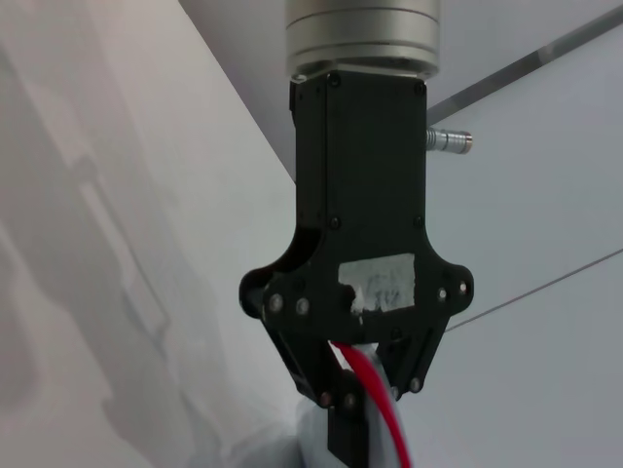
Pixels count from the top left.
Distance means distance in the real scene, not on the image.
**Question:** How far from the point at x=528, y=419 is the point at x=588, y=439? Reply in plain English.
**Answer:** The point at x=588, y=439 and the point at x=528, y=419 are 4.3 cm apart.

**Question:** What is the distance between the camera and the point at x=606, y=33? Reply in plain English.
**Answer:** The camera sees the point at x=606, y=33 at a depth of 64.9 cm.

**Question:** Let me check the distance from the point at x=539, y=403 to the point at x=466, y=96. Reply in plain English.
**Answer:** The 3D distance between the point at x=539, y=403 and the point at x=466, y=96 comes to 35.4 cm.

